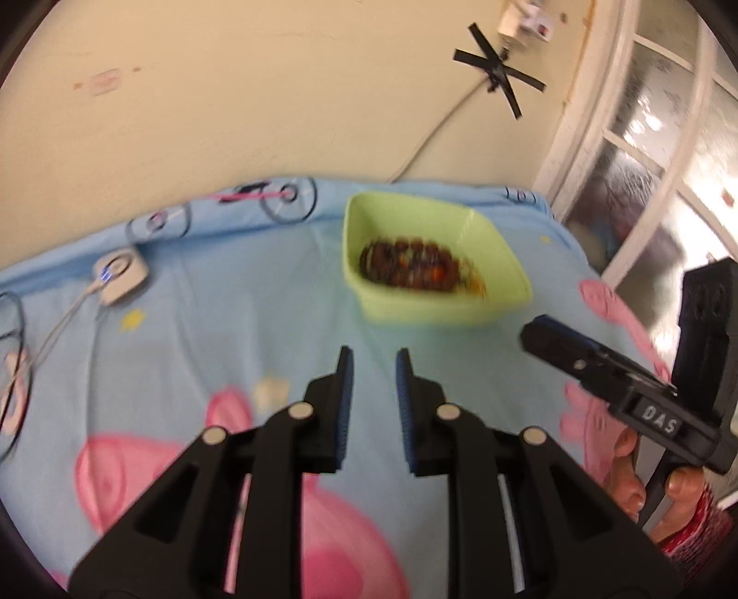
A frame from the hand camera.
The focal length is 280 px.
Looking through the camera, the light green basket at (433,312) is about 23 cm away.
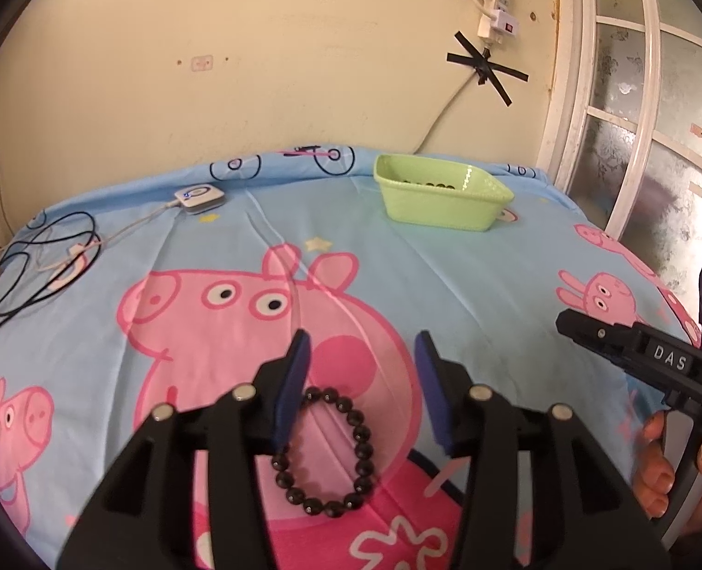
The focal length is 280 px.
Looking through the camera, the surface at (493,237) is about 32 cm away.
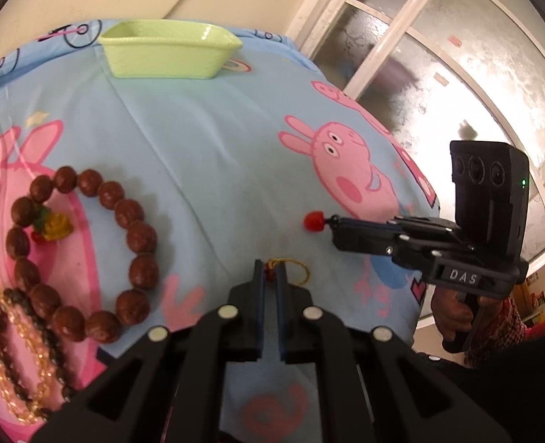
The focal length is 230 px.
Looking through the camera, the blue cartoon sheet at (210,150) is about 16 cm away.
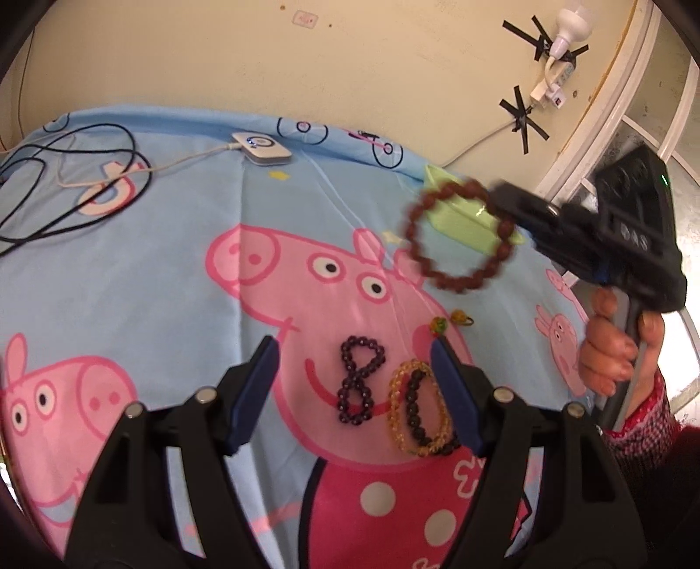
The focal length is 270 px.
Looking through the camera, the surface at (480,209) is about 48 cm away.
